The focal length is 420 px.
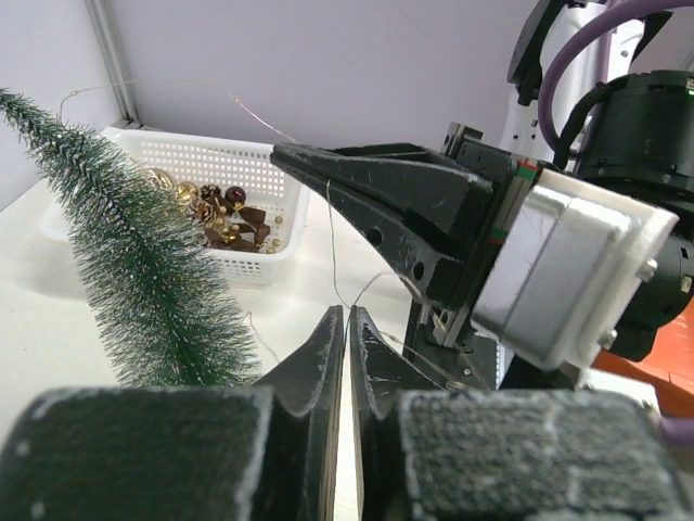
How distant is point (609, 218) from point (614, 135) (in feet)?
0.445

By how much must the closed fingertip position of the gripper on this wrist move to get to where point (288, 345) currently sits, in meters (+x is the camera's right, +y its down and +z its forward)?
(-0.085, 0.097, 0.446)

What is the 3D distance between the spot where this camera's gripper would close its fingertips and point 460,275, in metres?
0.049

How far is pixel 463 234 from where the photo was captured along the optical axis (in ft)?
0.526

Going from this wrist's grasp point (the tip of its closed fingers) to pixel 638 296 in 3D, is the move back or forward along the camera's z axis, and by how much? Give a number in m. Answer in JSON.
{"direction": "forward", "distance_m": 0.049}

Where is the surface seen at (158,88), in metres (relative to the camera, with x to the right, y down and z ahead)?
(-0.417, -0.380, 0.913)

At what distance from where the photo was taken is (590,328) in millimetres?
101

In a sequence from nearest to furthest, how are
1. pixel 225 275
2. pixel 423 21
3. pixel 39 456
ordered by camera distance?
pixel 39 456, pixel 225 275, pixel 423 21

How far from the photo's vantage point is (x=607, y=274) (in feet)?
0.317

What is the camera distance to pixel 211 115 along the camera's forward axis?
0.927 m

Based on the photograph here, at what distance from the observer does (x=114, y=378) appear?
535 millimetres

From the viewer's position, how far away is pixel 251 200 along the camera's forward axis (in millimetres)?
773

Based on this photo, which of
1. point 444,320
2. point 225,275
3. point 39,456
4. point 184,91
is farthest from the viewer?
point 184,91

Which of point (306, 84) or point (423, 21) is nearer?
point (423, 21)

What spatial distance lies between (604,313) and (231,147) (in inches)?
28.12

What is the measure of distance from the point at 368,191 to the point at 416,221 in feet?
0.097

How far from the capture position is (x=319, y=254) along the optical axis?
2.351 ft

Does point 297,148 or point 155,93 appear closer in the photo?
point 297,148

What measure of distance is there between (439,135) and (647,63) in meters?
0.340

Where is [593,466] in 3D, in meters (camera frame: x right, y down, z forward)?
(0.018, 0.015, 0.031)

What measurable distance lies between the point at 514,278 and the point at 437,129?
0.770m

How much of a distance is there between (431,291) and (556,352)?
0.066m

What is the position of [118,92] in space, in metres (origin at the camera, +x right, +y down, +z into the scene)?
(-0.509, -0.374, 0.920)

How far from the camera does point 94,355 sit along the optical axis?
55.4 cm

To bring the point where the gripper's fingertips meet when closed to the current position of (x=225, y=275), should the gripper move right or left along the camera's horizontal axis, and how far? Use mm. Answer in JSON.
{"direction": "left", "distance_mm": 185}

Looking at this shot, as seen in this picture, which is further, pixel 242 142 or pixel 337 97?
pixel 337 97

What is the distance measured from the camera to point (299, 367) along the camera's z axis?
0.297 feet
